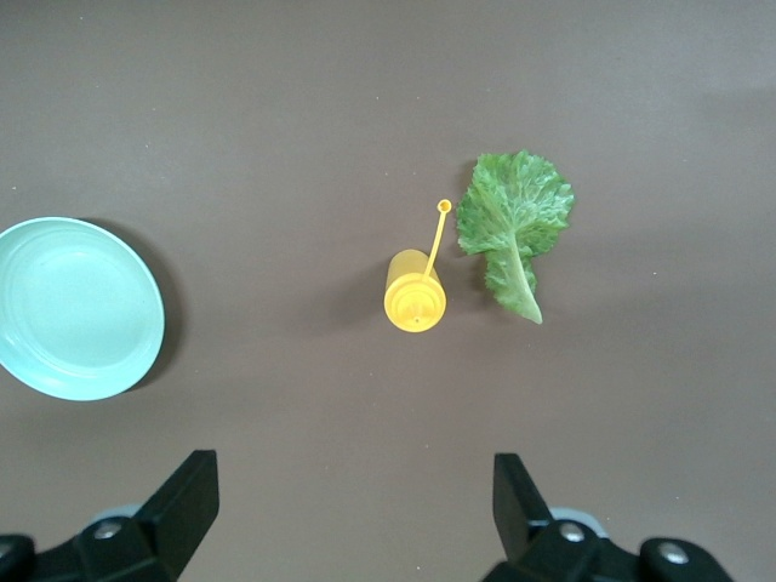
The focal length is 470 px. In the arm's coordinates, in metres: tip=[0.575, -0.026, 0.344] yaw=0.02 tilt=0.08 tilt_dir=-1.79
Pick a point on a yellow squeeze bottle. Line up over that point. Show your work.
Yellow squeeze bottle: pixel (416, 302)
Where the gripper would land: (383, 287)
Gap right in the picture ≈ 0.028 m
Gap up in the picture ≈ 0.015 m (as if seen from straight overhead; perspective puts the point's pixel below the landing spot)
Picture right, in the arm's axes = (cos(yaw), sin(yaw)) = (cos(0.02), sin(0.02)) = (1.000, 0.020)
Picture up, in the arm's axes = (-sin(yaw), cos(yaw)) = (-0.020, 1.000)
Move = gap right * picture right + gap up * picture up = 0.028 * (1.000, 0.020) + 0.015 * (-0.020, 1.000) = (0.028, 0.016) m
Goal = tip + move = (0.575, -0.026) + (0.028, 0.016) = (0.603, -0.010) m
Length of the move = sqrt(0.028^2 + 0.016^2) = 0.032 m
Lined up before moving (within 0.02 m)? 0.032 >= 0.02, so no
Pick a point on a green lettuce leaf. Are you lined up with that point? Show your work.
Green lettuce leaf: pixel (513, 211)
Where the gripper would land: (383, 287)
Gap right in the picture ≈ 0.131 m
Gap up in the picture ≈ 0.078 m
Picture right, in the arm's axes = (cos(yaw), sin(yaw)) = (cos(0.02), sin(0.02)) = (1.000, 0.020)
Picture up, in the arm's axes = (-sin(yaw), cos(yaw)) = (-0.020, 1.000)
Move = gap right * picture right + gap up * picture up = 0.131 * (1.000, 0.020) + 0.078 * (-0.020, 1.000) = (0.129, 0.081) m
Goal = tip + move = (0.575, -0.026) + (0.129, 0.081) = (0.704, 0.055) m
Length of the move = sqrt(0.129^2 + 0.081^2) = 0.152 m
Lined up (within 0.02 m)? 0.152 >= 0.02, so no
